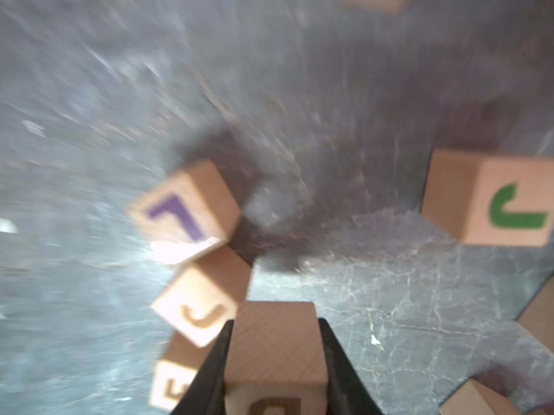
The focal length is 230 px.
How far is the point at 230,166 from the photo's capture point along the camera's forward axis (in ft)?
0.368

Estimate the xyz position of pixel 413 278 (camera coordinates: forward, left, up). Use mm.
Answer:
(126, -72, -35)

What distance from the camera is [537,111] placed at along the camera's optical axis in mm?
101

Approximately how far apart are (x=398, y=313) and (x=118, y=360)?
0.176m

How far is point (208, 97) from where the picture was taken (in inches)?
4.08

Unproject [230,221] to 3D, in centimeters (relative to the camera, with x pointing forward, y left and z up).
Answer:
(10.1, 2.0, -0.5)

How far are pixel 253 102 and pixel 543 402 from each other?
0.234 meters

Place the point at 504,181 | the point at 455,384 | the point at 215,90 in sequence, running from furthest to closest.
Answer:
the point at 455,384, the point at 215,90, the point at 504,181

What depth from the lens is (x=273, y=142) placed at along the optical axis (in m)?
0.108

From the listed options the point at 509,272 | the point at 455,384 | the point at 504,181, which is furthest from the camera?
the point at 455,384

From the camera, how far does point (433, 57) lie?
9.6cm

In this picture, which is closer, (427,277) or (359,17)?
(359,17)

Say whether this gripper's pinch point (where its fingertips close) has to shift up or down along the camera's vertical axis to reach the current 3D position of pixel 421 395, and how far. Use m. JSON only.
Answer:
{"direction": "down", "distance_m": 0.060}

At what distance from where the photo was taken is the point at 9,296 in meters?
0.140

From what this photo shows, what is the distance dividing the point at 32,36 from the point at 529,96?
21.5 centimetres

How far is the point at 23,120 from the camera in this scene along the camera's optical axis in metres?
0.109

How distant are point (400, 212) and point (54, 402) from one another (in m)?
0.259

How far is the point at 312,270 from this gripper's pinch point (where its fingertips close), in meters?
0.041

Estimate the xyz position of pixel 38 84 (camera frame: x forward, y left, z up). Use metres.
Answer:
(0.104, 0.110, 0.053)

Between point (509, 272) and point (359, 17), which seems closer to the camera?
point (359, 17)

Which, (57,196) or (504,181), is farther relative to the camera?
(57,196)

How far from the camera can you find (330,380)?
0.068 metres

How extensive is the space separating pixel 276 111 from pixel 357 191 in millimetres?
52

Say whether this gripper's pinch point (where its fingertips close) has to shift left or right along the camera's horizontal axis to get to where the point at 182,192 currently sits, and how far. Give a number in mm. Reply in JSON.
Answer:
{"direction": "left", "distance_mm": 33}

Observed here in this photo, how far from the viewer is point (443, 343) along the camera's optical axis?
137mm

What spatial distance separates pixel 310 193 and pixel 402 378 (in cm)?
12.4

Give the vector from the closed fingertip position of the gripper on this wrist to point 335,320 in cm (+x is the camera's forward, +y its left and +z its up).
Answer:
(4.0, -3.5, -1.1)
